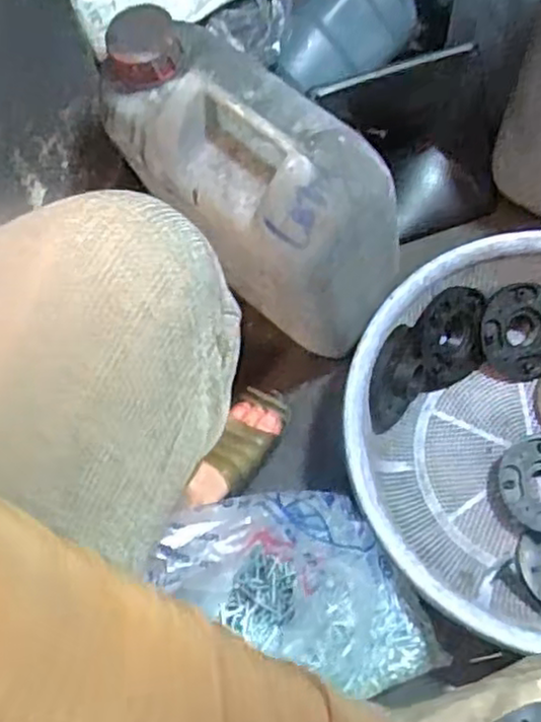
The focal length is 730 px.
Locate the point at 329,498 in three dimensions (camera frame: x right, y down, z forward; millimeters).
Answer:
(49, 111, 588)

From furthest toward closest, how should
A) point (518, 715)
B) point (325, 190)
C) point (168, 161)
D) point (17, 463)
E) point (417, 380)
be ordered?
point (417, 380)
point (168, 161)
point (325, 190)
point (518, 715)
point (17, 463)

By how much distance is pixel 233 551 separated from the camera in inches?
20.44

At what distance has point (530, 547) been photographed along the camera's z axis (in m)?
0.668

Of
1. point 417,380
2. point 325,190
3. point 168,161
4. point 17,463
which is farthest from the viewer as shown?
point 417,380

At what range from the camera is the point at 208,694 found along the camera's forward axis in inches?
10.69

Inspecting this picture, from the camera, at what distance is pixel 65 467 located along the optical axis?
0.310 meters

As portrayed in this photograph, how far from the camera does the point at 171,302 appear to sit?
1.064ft

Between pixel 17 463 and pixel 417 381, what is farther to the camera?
pixel 417 381

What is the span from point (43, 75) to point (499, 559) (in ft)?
1.908

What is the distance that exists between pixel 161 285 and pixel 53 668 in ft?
0.505

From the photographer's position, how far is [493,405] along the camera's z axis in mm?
734

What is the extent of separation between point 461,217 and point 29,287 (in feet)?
2.013

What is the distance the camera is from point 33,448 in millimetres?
304

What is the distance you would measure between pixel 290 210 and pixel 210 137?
0.094 metres

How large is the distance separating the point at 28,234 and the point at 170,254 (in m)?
0.060

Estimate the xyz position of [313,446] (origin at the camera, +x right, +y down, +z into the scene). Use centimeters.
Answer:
(4.6, 8.9, 75.7)

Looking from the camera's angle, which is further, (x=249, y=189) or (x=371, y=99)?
(x=371, y=99)

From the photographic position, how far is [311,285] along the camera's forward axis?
21.36 inches

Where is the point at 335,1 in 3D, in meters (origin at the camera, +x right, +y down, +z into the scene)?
(0.074, -0.402, 0.803)

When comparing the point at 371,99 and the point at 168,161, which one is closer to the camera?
the point at 168,161

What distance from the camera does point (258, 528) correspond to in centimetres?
52.2

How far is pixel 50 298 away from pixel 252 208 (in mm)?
254
